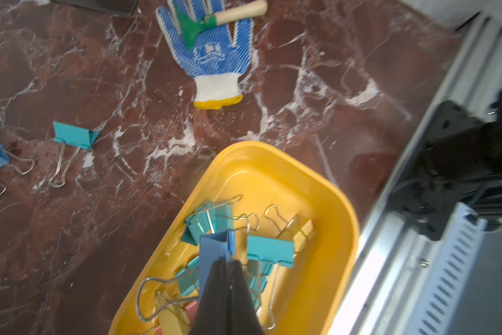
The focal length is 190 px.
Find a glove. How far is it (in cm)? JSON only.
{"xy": [217, 61], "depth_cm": 30.7}
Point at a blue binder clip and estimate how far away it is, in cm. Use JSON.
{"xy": [72, 135], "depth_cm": 26.1}
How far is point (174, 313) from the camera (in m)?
0.189
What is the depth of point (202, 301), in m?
0.068
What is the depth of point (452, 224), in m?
0.263
